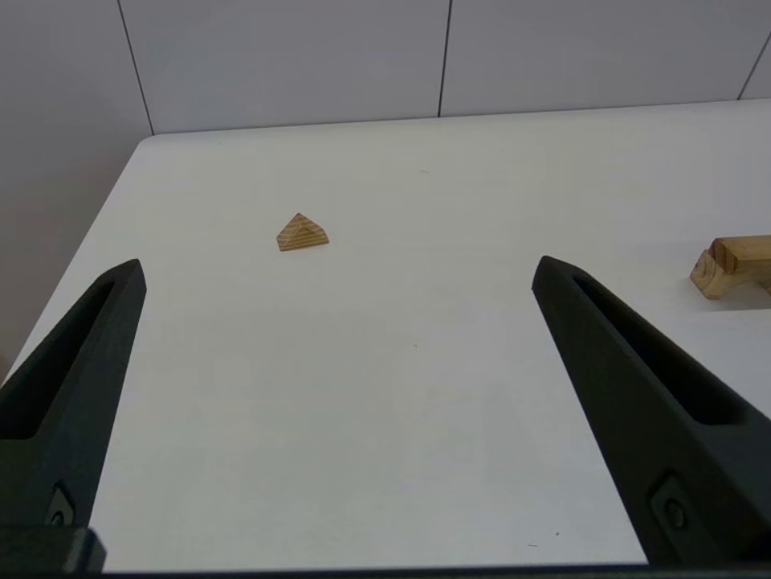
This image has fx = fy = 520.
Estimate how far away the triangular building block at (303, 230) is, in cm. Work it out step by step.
Physical size: about 4.2 cm
Opposite edges: (278, 235), (320, 227)
Size in the image = sqrt((320 - 278)^2 + (235 - 227)^2) = 43 px
Distance = focal length * physical size / size in the image = 520 * 4.2 / 43 = 50.8 cm
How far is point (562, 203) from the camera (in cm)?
53.6
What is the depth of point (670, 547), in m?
0.076
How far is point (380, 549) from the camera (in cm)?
28.5
